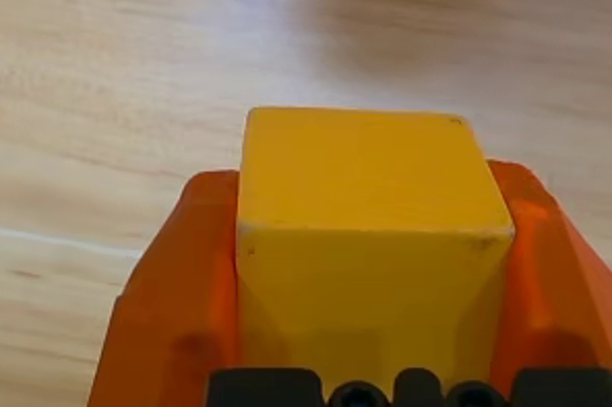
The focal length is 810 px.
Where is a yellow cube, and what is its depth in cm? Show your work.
Location: (373, 213)
Edges: (238, 246), (505, 257)
Apparent size = √((505 − 238)² + (257 − 246)²) = 267 px
Real size ≈ 3.8 cm
Depth = focal length × real size ÷ apparent size = 810 × 3.8 ÷ 267 = 11.5 cm
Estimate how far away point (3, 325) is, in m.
0.260
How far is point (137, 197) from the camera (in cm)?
23.6
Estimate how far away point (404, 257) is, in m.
0.116
